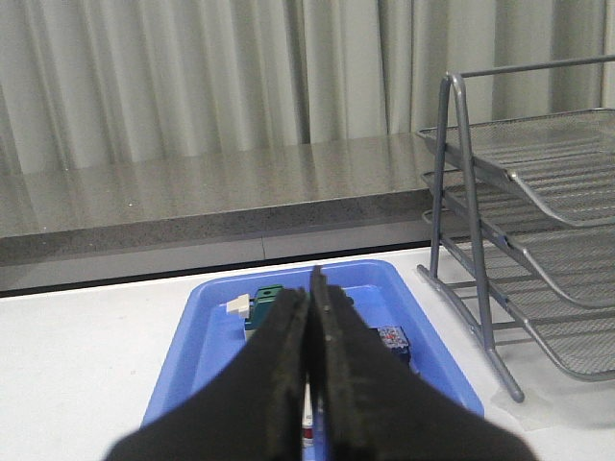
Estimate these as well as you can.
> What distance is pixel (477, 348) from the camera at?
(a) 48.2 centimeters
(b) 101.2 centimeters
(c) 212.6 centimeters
a
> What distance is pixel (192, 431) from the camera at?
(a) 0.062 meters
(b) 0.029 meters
a
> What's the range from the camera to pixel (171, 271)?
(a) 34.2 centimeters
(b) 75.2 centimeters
b
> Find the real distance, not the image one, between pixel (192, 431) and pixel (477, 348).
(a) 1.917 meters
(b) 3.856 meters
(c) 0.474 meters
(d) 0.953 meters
c
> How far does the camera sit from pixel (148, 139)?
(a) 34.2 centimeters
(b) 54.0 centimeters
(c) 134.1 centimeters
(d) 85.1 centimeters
c
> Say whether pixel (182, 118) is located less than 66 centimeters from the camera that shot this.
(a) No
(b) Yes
a
